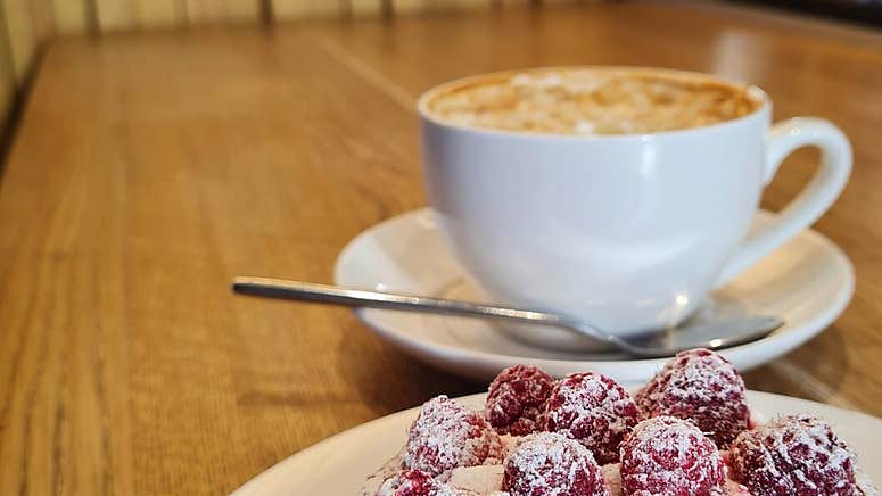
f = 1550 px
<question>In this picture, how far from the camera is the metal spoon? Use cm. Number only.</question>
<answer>39.1</answer>
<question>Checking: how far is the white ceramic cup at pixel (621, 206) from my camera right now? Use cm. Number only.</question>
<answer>38.5</answer>
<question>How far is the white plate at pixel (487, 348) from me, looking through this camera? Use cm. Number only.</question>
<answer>39.8</answer>
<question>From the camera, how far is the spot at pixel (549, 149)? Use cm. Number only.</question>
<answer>38.2</answer>
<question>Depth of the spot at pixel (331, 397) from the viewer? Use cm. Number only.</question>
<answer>39.6</answer>
